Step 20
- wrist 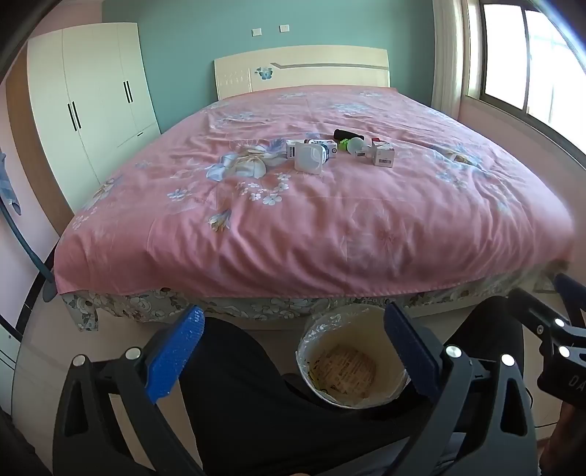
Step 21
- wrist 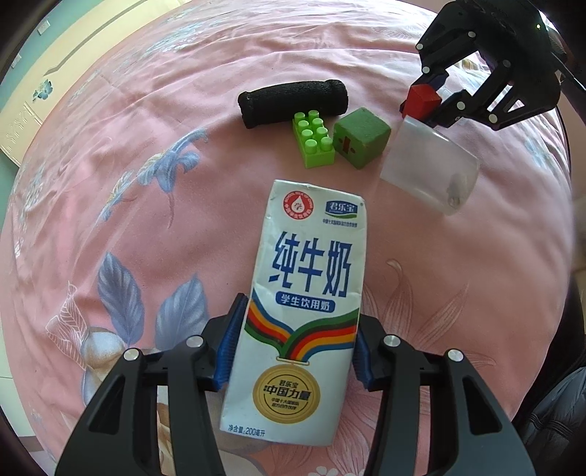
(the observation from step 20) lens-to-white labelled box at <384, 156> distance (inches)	17.8
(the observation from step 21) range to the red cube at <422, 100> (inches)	4.9
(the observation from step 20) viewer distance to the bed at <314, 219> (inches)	14.4
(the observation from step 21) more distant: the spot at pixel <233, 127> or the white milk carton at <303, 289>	spot at pixel <233, 127>
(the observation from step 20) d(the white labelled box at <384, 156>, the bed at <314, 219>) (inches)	9.7
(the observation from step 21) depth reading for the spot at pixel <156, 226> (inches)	5.6
